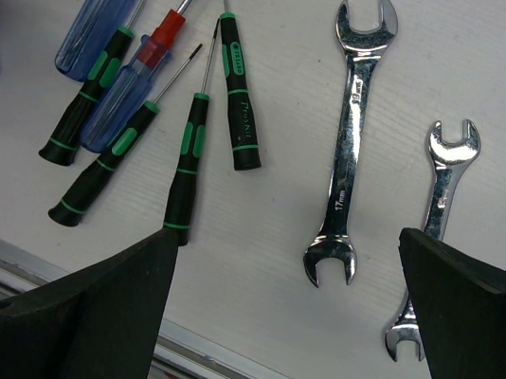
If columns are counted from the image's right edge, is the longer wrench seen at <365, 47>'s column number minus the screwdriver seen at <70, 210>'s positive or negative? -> negative
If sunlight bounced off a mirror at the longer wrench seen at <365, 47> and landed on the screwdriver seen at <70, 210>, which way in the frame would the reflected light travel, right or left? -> left
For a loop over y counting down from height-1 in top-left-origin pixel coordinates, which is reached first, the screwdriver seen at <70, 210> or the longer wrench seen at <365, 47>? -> the screwdriver
